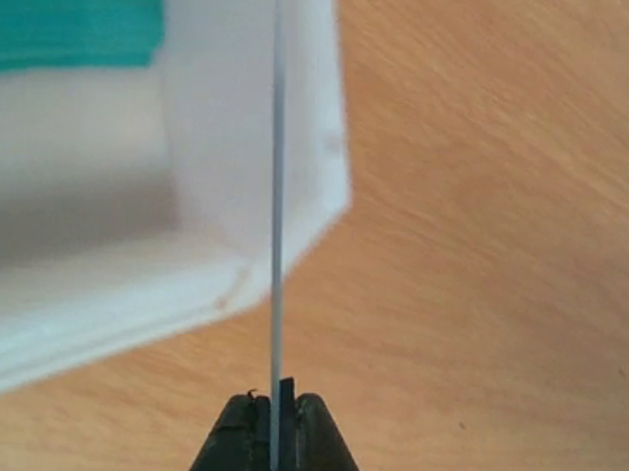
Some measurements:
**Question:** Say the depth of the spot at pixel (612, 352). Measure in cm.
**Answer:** 47cm or so.

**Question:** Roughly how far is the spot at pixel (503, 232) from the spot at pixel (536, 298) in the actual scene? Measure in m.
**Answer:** Close to 0.05m.

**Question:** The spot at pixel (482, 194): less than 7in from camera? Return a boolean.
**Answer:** false

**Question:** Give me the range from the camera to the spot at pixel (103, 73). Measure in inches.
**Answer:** About 8in.

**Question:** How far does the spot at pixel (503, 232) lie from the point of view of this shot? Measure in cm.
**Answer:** About 37cm from the camera.

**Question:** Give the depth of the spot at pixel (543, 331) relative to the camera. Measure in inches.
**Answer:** About 16in.

